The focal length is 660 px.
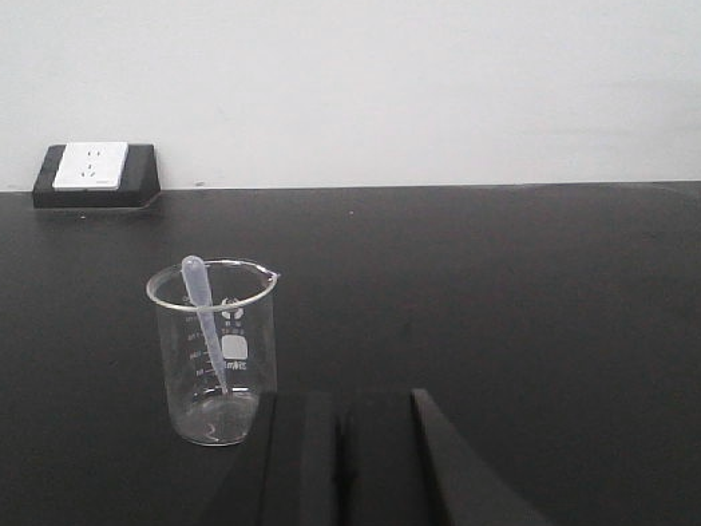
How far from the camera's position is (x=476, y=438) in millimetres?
400

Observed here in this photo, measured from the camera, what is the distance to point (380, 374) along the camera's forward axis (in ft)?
1.55

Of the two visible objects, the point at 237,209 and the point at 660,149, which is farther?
the point at 660,149

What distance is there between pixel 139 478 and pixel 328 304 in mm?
256

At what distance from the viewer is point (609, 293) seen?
1.979 feet

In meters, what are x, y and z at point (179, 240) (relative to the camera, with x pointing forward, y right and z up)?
(0.755, -0.195, 0.026)

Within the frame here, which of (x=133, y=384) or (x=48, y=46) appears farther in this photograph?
(x=48, y=46)

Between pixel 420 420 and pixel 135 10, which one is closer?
pixel 420 420

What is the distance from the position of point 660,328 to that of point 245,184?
61.1 cm

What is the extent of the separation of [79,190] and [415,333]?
561 mm

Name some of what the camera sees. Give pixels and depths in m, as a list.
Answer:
- pale translucent dropper (205, 317): 0.364 m

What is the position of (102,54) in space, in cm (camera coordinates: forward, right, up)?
(89.3, -33.4, 28.2)

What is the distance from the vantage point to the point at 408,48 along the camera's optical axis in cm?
89.3

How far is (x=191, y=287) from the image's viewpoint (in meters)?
0.42

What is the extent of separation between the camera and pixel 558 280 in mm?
633

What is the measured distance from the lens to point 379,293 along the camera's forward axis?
607 millimetres

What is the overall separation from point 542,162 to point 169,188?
542 millimetres

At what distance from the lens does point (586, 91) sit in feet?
3.01
